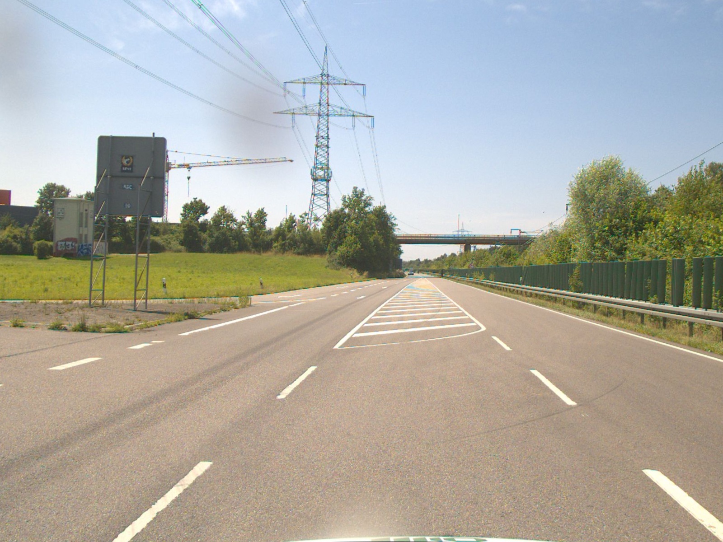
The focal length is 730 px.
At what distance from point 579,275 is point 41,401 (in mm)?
25870

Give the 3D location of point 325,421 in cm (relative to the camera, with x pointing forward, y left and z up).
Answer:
(752, 37, -147)

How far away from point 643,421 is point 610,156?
33078 mm

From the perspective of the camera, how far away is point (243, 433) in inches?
277

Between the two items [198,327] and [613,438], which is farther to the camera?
[198,327]

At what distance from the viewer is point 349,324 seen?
68.7 ft

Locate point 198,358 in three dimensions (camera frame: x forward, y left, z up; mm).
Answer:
(12729, 2810, -1446)

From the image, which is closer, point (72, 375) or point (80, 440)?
point (80, 440)

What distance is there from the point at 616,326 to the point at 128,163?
16189 mm

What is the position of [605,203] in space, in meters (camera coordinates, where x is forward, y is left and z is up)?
(36.52, -12.39, 3.25)

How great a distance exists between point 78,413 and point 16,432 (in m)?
0.85

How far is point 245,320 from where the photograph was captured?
2254 centimetres

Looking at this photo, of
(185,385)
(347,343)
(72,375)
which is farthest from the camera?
(347,343)

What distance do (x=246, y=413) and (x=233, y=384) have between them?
2153 millimetres

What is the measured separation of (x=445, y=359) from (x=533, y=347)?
317 centimetres

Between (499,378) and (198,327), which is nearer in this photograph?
(499,378)

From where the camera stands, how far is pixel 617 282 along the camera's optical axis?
25.2 meters

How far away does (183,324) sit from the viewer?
66.4ft

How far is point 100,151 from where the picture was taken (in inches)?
966

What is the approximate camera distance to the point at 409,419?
762cm

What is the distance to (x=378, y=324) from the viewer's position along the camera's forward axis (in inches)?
832

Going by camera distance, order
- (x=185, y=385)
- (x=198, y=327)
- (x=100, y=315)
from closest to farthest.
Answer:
1. (x=185, y=385)
2. (x=198, y=327)
3. (x=100, y=315)

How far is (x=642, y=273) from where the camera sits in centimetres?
2254
